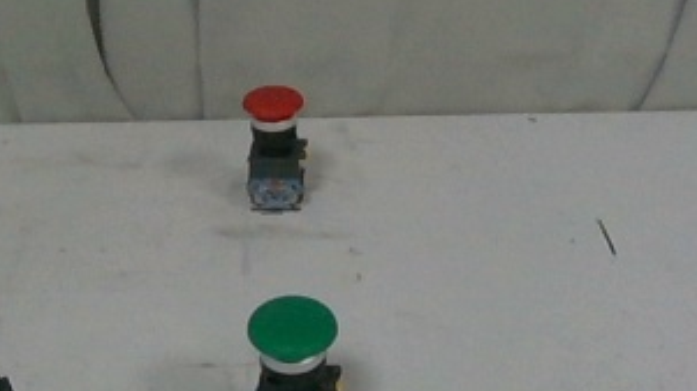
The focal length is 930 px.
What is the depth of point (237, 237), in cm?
58.6
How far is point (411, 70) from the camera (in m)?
0.688
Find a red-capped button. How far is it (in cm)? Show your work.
Position in the image: (267, 102)
Opposite edges: (244, 104), (302, 104)
Apparent size = 302 - 244 = 58 px
Real size ~ 3.6 cm
Distance from the camera = focal length * real size / apparent size = 930 * 3.6 / 58 = 57.7 cm
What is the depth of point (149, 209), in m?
0.616
